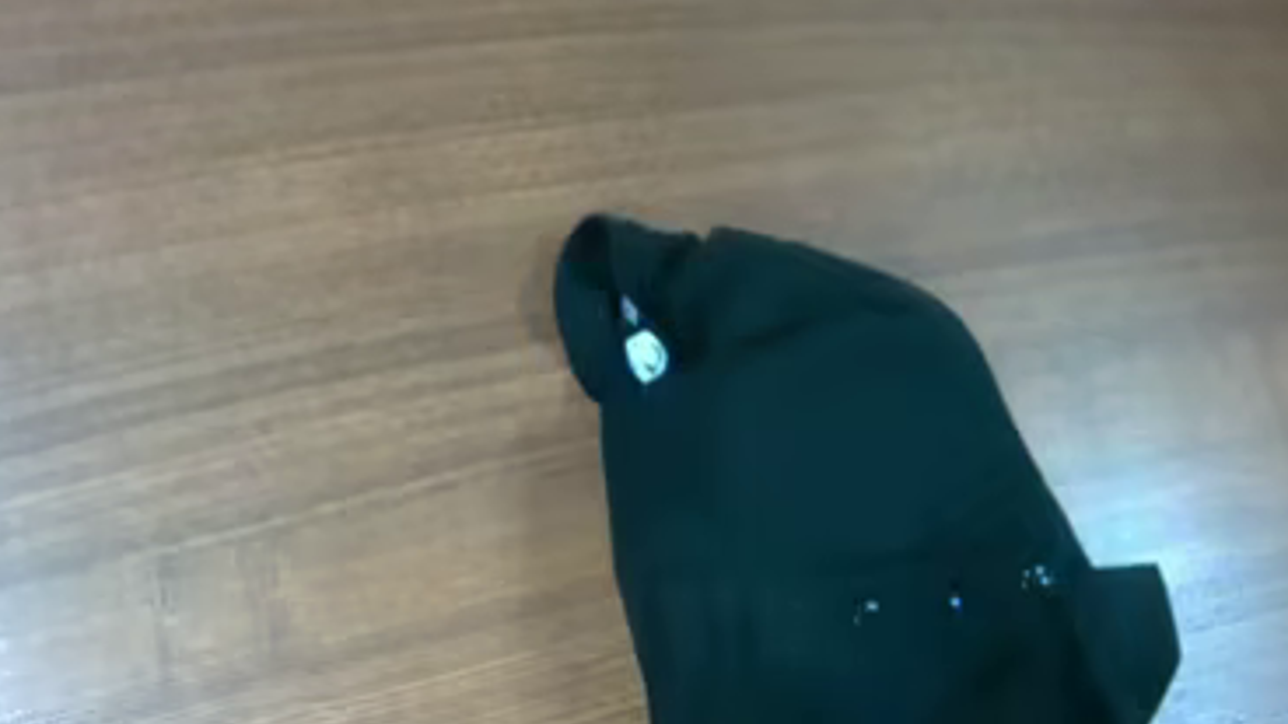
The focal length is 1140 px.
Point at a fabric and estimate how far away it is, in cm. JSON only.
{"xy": [904, 666], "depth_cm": 37.6}
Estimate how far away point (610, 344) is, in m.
0.43
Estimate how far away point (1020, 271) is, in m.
0.51
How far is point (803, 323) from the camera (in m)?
0.41
